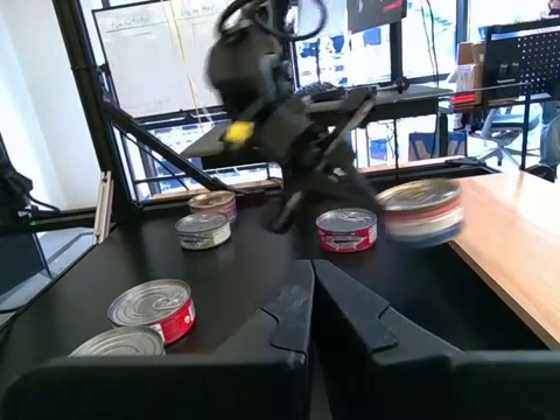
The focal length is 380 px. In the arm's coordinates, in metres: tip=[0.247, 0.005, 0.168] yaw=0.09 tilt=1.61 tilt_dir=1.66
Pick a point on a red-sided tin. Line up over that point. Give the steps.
Red-sided tin: pixel (347, 225)
Going straight down, the gripper lands: below the image
Offset right in the image ≈ 0.066 m
Offset up in the image ≈ 0.394 m
Image right, in the arm's axes = (cos(yaw), sin(yaw)) = (cos(0.09), sin(0.09)) = (0.996, 0.090)
Image up, in the arm's axes = (-sin(yaw), cos(yaw)) = (-0.090, 0.996)
Move = offset right × image right + offset up × image up = 0.066 × (0.996, 0.090) + 0.394 × (-0.090, 0.996) = (0.030, 0.398) m
New position = tip + move = (0.247, 0.005) + (0.030, 0.398) = (0.277, 0.403) m
Length of the move = √(0.030² + 0.398²) = 0.399 m
Lined up to begin with (within 0.02 m)? 0.399 ≥ 0.02, so no
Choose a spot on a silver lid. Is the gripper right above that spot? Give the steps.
Silver lid: pixel (128, 340)
Going straight down, the gripper lands: below the image
Offset right in the image ≈ -0.167 m
Offset up in the image ≈ 0.194 m
Image right, in the arm's axes = (cos(yaw), sin(yaw)) = (cos(0.09), sin(0.09)) = (0.996, 0.090)
Image up, in the arm's axes = (-sin(yaw), cos(yaw)) = (-0.090, 0.996)
Move = offset right × image right + offset up × image up = -0.167 × (0.996, 0.090) + 0.194 × (-0.090, 0.996) = (-0.184, 0.178) m
New position = tip + move = (0.247, 0.005) + (-0.184, 0.178) = (0.063, 0.183) m
Length of the move = √((-0.184)² + 0.178²) = 0.256 m
Lined up (within 0.02 m)? 0.256 ≥ 0.02, so no
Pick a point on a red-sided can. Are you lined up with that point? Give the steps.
Red-sided can: pixel (154, 305)
Going straight down, the gripper lands: below the image
Offset right in the image ≈ -0.160 m
Offset up in the image ≈ 0.248 m
Image right, in the arm's axes = (cos(yaw), sin(yaw)) = (cos(0.09), sin(0.09)) = (0.996, 0.090)
Image up, in the arm's axes = (-sin(yaw), cos(yaw)) = (-0.090, 0.996)
Move = offset right × image right + offset up × image up = -0.160 × (0.996, 0.090) + 0.248 × (-0.090, 0.996) = (-0.182, 0.233) m
New position = tip + move = (0.247, 0.005) + (-0.182, 0.233) = (0.065, 0.238) m
Length of the move = √((-0.182)² + 0.233²) = 0.296 m
Lined up (within 0.02 m)? 0.296 ≥ 0.02, so no
